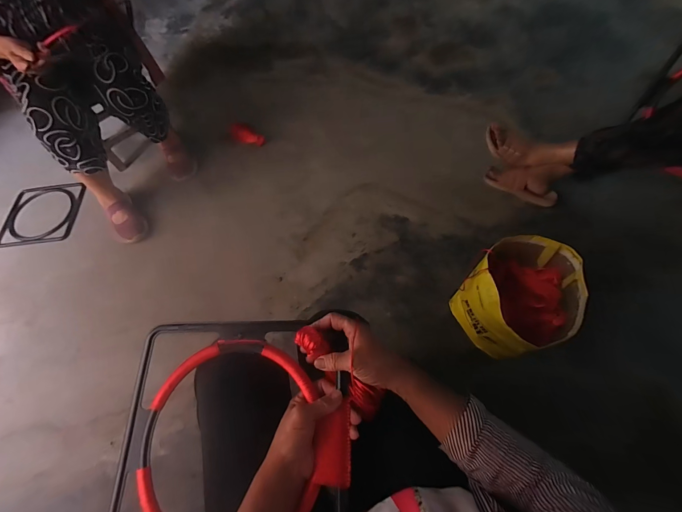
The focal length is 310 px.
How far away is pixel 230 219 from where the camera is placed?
43.40 inches

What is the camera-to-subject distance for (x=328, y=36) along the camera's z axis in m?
1.636

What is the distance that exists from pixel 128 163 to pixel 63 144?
46.4cm

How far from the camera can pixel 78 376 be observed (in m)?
0.905

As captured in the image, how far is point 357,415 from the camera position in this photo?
421 millimetres

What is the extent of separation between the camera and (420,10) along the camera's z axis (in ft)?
5.241

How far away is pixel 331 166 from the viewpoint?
3.745 ft

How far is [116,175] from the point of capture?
1217 millimetres

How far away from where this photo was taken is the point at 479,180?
1041 millimetres

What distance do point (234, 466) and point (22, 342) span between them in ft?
3.175

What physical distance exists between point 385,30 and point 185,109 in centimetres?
105.2

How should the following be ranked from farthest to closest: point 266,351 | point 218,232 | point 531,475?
point 218,232, point 266,351, point 531,475

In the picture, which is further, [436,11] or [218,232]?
[436,11]

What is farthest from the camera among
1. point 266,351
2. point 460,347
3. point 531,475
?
point 460,347

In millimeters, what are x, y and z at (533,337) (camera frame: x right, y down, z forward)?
(402, 169, 659)

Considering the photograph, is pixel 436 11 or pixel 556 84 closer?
pixel 556 84

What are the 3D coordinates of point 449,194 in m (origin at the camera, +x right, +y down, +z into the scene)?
(0.366, -0.207, 1.057)

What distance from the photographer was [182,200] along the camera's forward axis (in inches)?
45.11

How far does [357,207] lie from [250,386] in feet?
2.446

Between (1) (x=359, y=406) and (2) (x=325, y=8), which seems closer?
(1) (x=359, y=406)

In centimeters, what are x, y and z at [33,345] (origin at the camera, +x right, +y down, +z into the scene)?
(-93.0, 26.9, 94.3)

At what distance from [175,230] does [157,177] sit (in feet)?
0.987

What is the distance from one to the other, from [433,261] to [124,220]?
1.051 m
